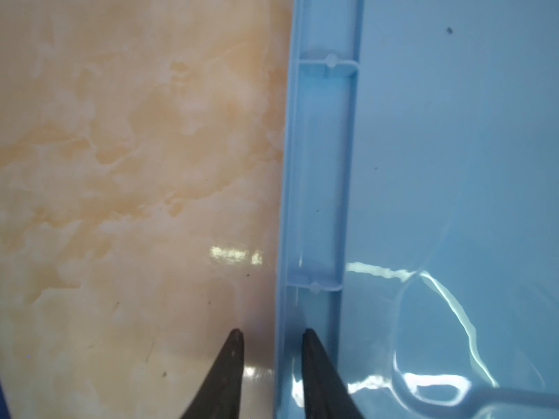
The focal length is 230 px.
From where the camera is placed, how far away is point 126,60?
0.312 feet

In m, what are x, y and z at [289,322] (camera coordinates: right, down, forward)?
(0.004, 0.042, 0.092)

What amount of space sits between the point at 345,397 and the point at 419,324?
46 mm

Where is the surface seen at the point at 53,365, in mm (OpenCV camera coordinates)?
(-106, 69, 105)

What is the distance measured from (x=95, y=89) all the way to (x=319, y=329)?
0.13 metres

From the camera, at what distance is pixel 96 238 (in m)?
0.10

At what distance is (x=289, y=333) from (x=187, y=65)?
10.9 centimetres

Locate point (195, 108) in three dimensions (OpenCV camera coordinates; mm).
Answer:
(-35, -39, 95)

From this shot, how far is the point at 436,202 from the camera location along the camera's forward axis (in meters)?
0.09

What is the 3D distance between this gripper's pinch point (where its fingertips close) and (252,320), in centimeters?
1.1

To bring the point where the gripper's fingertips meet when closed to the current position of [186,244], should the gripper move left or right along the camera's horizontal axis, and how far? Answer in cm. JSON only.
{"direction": "left", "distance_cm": 3.5}

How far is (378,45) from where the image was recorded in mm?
85

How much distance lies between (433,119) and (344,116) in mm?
31

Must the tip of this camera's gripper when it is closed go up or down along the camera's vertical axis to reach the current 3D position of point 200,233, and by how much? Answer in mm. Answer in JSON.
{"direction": "up", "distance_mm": 41}

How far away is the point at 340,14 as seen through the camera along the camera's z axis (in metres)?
0.09

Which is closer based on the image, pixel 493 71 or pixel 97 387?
pixel 493 71

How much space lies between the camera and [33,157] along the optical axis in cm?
9.9

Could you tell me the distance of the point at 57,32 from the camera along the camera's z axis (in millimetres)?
96

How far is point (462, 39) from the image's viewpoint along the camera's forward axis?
84mm

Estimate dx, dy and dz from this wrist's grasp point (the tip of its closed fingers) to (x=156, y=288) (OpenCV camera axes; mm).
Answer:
(-49, -18, 7)

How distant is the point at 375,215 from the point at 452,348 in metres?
0.06

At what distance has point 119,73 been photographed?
0.10 metres

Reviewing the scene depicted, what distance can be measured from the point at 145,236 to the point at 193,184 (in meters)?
0.03
